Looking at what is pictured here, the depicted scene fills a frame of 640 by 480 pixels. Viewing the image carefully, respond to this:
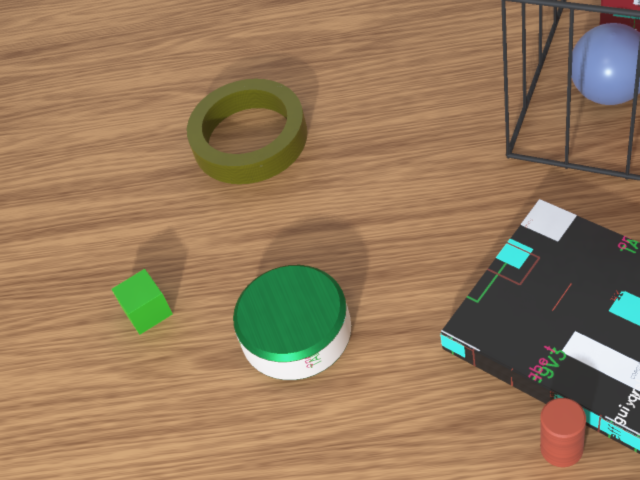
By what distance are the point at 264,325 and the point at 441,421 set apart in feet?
0.475

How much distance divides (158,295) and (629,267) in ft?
1.152

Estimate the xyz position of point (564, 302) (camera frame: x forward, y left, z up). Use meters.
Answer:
(0.749, -0.175, -0.045)

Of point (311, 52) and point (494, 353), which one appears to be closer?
point (494, 353)

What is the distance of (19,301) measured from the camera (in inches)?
33.89

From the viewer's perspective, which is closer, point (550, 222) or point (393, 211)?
point (550, 222)

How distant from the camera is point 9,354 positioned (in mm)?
830

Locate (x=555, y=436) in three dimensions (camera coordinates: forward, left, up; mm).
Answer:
(666, -150, -125)

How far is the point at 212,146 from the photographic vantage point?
0.931 meters

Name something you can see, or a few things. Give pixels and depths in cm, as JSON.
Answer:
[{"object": "block", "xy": [142, 301], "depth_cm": 80.2}, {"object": "can", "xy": [292, 322], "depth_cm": 76.2}]

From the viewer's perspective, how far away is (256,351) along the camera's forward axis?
0.755 metres

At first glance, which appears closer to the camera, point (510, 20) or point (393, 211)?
point (393, 211)

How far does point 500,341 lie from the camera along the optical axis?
0.738m

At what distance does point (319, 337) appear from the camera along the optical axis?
0.751 meters

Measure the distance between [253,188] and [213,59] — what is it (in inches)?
6.80

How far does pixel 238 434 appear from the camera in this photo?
754 millimetres

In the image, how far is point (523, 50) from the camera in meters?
0.838

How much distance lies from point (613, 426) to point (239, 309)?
0.277 metres
